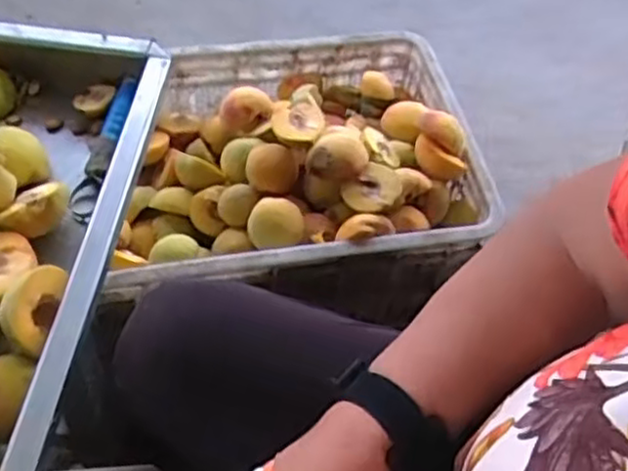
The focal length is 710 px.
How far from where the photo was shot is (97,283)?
19.73 inches

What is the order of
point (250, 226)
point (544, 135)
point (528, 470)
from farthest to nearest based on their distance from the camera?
1. point (544, 135)
2. point (250, 226)
3. point (528, 470)

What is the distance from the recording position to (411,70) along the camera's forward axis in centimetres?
91.3

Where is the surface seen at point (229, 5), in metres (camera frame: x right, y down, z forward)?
(-0.153, -0.413, 1.276)

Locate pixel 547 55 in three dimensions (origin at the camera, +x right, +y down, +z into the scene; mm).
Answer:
(409, -316, 1270)

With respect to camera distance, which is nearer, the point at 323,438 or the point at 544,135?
the point at 323,438

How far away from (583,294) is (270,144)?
454 mm

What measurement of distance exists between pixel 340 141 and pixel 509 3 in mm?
717

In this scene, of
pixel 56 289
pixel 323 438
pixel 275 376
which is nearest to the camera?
pixel 323 438

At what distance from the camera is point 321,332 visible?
0.472 meters

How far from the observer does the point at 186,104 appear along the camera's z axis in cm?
91.7

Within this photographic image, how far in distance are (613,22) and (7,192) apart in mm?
1165

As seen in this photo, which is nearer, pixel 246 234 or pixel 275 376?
pixel 275 376

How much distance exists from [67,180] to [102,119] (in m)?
0.064

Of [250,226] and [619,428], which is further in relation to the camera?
[250,226]

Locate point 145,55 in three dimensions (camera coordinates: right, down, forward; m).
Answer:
(-0.150, -0.160, 0.629)

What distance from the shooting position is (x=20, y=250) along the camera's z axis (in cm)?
52.0

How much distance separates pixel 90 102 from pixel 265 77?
0.312m

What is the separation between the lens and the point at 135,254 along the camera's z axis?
31.08 inches

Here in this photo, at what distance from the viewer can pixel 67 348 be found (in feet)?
1.513

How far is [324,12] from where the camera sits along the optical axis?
127.5 cm

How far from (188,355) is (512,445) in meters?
0.199

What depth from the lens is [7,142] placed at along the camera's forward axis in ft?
1.905
